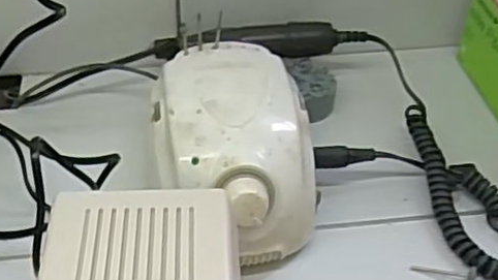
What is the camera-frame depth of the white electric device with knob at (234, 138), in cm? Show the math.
Edges: (241, 42), (241, 267)
Actual size across the view ≈ 15.1 cm
Size in the image = 267 − 42 = 225 px
Focal length ≈ 660 px
Distance from the camera = focal length × actual size ÷ size in the image = 660 × 15.1 ÷ 225 = 44.3 cm
